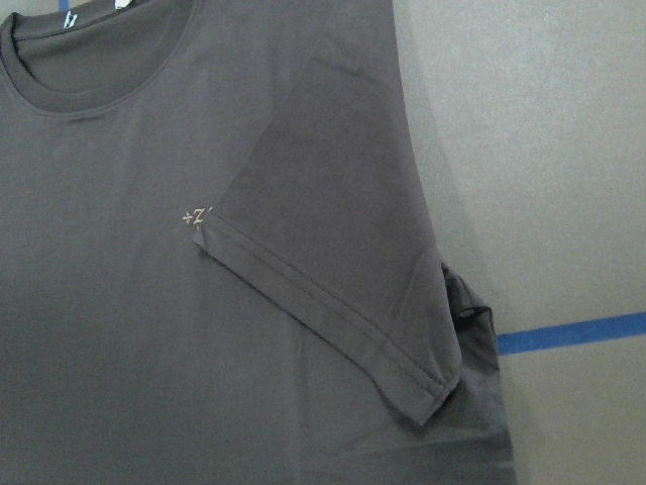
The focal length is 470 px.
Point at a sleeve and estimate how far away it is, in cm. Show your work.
Pixel: (321, 221)
Endpoints: (202, 247), (425, 203)
Size in pixels = sqrt((425 - 202)^2 + (247 - 203)^2) = 227 px
Actual size: about 14.0 cm
Distance = focal length * actual size / size in pixels = 470 * 14.0 / 227 = 29.0 cm
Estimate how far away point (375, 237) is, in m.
0.26
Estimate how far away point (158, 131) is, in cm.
32.4
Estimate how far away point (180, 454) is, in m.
0.27
